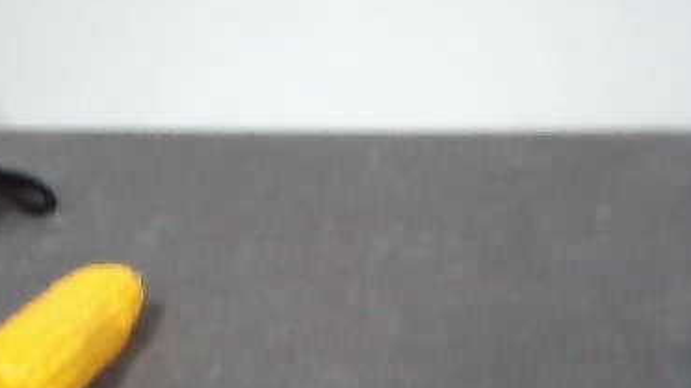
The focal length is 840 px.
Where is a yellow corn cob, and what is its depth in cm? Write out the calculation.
Location: (25, 374)
Opposite edges: (18, 312), (88, 382)
Apparent span = √((88 − 18)² + (382 − 312)²) = 99 px
Real span ≈ 4.4 cm
Distance = focal length × real span ÷ apparent span = 840 × 4.4 ÷ 99 = 37.3 cm
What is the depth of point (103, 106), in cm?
74.9
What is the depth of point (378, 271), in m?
0.506
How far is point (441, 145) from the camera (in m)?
0.729
